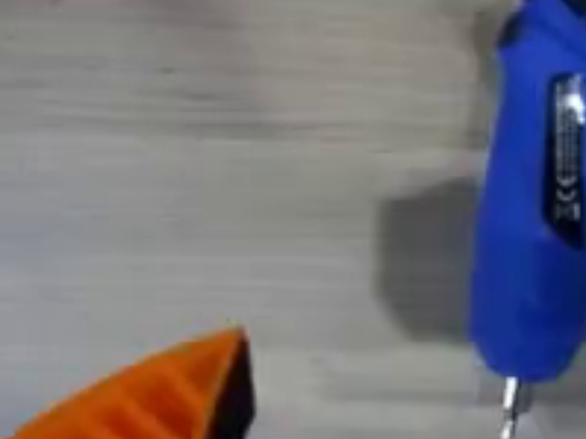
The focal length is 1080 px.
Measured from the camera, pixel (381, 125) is 36 cm away.
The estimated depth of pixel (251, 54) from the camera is 37 cm.
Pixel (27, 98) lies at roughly 39 cm from the camera.
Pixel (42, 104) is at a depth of 39 cm.
